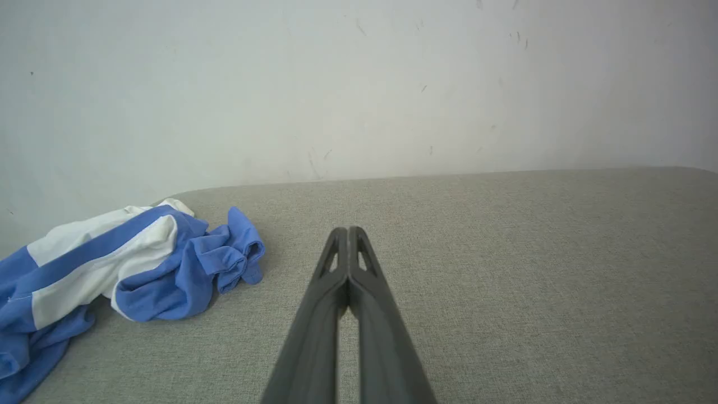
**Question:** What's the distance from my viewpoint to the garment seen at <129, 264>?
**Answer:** 25.4 cm

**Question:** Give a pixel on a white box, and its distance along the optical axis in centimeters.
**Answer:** No white box in view, so I can't say.

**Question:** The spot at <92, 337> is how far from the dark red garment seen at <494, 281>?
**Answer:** I don't see a dark red garment.

